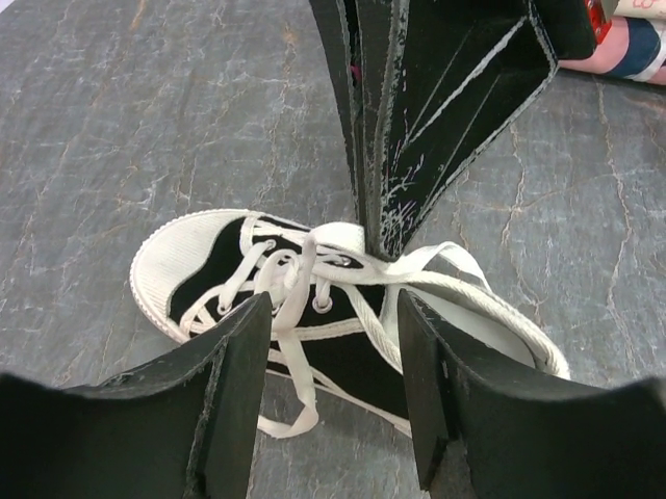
### What advance is still needed to bring the fingertips level with the shoe seen at (211, 259)? (Unit: centimetres)
Roughly 6.8 centimeters

### Relative to the gripper, is the shoe seen at (211, 259) on the left?
Yes

